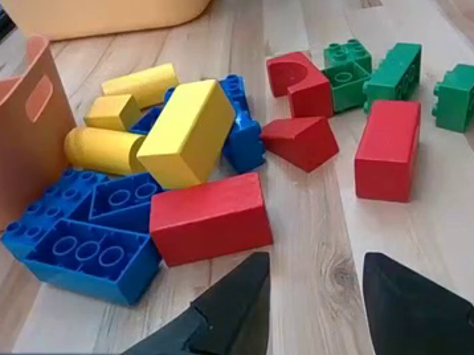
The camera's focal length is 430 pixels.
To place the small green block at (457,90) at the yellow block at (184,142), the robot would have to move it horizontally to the left in the image.
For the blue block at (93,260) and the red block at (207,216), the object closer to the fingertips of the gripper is the red block.
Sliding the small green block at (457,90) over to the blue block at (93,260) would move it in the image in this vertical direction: down.
